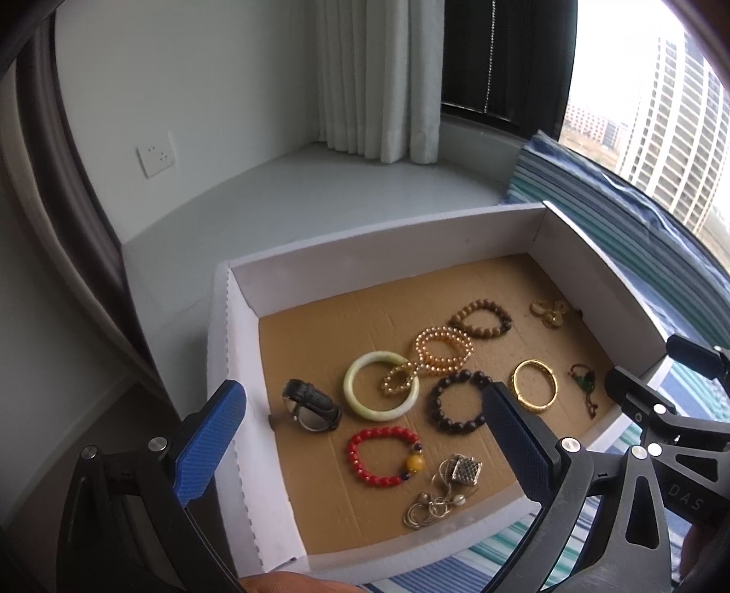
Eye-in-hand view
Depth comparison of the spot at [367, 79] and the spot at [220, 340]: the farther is the spot at [367, 79].
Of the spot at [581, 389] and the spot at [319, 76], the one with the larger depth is the spot at [319, 76].
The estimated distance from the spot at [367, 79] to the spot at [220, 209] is 45 centimeters.
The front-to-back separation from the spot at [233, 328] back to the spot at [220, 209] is 31 centimeters.
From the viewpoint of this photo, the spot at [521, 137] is 56 centimeters away.
